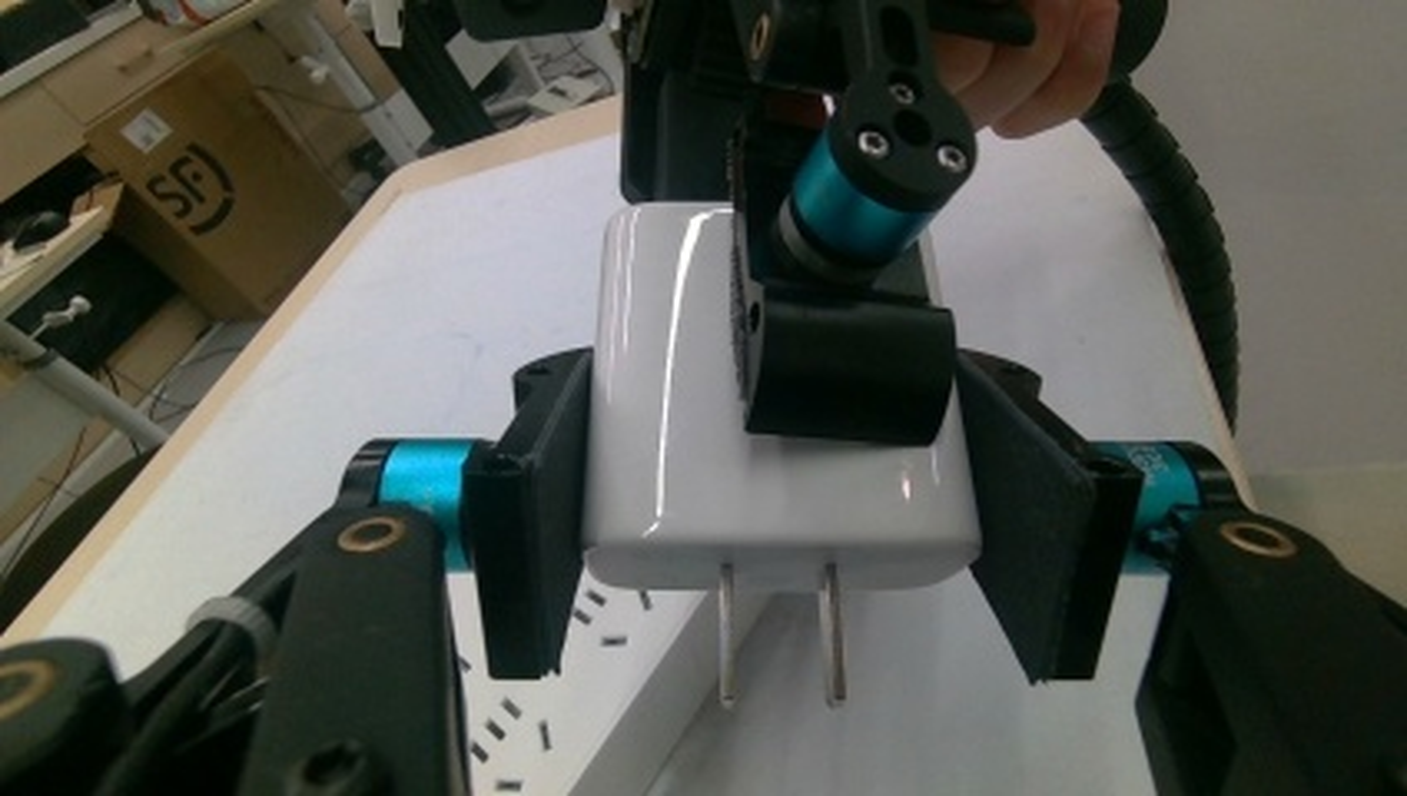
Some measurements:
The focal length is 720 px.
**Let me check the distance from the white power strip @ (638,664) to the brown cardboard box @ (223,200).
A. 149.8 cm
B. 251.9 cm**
B. 251.9 cm

